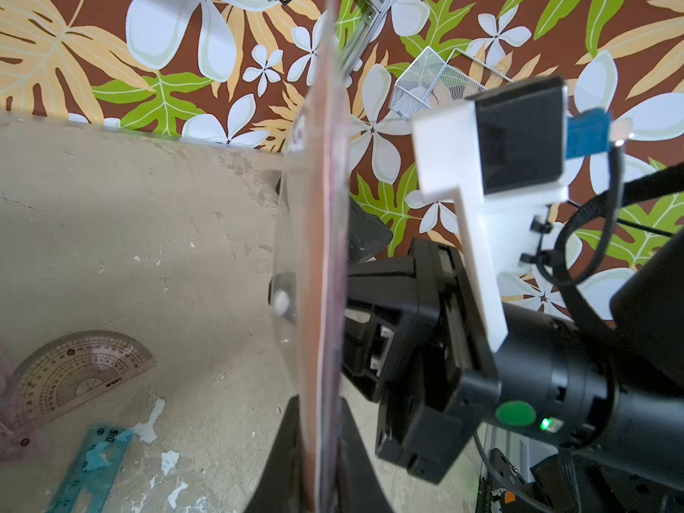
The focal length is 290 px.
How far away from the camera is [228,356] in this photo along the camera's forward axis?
1.004 ft

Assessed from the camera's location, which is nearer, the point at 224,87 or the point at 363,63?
the point at 224,87

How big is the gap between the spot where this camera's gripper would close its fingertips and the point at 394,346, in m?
0.050

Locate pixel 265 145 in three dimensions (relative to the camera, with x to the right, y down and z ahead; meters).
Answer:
(-0.205, -0.277, 0.748)

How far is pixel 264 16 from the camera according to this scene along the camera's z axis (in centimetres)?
50.4

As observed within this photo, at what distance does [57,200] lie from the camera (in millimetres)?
292

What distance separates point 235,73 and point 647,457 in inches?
26.36

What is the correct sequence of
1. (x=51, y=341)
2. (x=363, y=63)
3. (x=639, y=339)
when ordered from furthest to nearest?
1. (x=363, y=63)
2. (x=51, y=341)
3. (x=639, y=339)

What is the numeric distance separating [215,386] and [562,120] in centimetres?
31.3

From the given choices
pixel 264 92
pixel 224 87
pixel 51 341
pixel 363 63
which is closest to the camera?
pixel 51 341

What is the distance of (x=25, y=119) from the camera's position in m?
0.333

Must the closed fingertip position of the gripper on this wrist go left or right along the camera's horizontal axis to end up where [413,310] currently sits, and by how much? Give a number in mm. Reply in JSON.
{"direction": "right", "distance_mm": 37}

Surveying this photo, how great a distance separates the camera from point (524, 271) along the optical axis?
12.8 cm

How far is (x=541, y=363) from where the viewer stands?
0.422 ft

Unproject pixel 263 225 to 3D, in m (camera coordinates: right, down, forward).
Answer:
(-0.141, -0.052, 0.500)

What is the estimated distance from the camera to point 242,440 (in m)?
0.264

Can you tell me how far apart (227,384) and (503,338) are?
26.4 centimetres

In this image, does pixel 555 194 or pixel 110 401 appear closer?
pixel 555 194

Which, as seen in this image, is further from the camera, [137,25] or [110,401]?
[137,25]

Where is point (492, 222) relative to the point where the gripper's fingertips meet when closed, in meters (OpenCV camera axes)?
(0.062, -0.061, 0.013)

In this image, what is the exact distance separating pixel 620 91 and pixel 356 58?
512mm

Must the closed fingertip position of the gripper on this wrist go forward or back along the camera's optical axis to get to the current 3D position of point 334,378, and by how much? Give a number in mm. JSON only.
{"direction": "back", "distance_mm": 31}

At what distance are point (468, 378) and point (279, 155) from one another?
2.416ft

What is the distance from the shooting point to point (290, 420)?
80mm

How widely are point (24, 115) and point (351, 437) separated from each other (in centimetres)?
54.8

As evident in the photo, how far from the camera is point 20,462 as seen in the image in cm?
17.2

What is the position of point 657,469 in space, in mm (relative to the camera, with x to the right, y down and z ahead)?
(127, 81, 128)
